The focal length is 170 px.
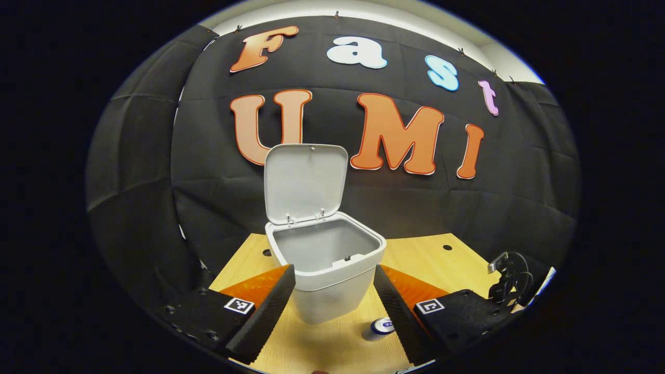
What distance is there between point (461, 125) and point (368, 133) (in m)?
0.487

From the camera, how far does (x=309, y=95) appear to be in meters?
0.471

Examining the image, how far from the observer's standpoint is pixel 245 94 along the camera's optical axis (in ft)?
1.512

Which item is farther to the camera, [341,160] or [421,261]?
[421,261]

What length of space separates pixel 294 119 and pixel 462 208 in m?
0.948

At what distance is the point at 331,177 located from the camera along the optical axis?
0.418m

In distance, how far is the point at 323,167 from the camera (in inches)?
15.49

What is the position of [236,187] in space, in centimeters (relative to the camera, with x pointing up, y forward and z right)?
(1.9, 60.9, -39.9)

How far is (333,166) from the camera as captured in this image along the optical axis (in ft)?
1.328

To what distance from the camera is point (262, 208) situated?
2.226 feet

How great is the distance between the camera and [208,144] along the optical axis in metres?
0.504

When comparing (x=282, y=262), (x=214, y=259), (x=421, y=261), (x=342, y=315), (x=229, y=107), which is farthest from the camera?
(x=214, y=259)

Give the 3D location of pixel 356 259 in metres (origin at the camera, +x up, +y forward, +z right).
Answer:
(-0.132, 0.261, 0.040)

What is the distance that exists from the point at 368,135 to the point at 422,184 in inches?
12.98

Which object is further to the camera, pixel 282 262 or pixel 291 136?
pixel 291 136

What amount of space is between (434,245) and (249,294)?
867 mm

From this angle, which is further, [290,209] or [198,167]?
[198,167]

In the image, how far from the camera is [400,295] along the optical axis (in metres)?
0.083

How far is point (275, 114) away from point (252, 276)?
67.4 cm

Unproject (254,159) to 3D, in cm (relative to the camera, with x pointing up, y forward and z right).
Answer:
(13.8, 57.2, -29.8)

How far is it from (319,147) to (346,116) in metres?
0.252

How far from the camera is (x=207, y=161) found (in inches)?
20.69

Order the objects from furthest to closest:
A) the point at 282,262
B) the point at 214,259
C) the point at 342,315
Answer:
the point at 214,259 → the point at 342,315 → the point at 282,262
